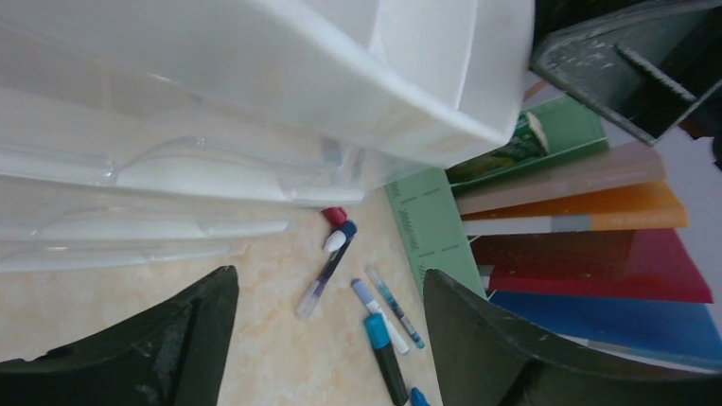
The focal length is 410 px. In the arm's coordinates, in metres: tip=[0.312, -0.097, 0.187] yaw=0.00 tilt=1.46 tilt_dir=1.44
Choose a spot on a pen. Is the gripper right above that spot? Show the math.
Pen: pixel (372, 272)
Going straight down, the gripper lands at: (113, 353)
Error right in the picture ≈ 0.279 m
Error up in the picture ≈ 0.149 m
Picture right, in the arm's axes = (cos(yaw), sin(yaw)) = (cos(0.00), sin(0.00)) = (1.000, 0.000)
Picture up, in the arm's axes = (-sin(yaw), cos(yaw)) = (0.000, 1.000)
Move = error right × picture right + error up × picture up = 0.279 × (1.000, 0.000) + 0.149 × (0.000, 1.000) = (0.279, 0.149) m
Goal = tip + move = (0.312, -0.097) + (0.279, 0.149) = (0.591, 0.052) m
Length of the move = √(0.279² + 0.149²) = 0.316 m
Lined up (within 0.02 m)? 0.316 ≥ 0.02, so no
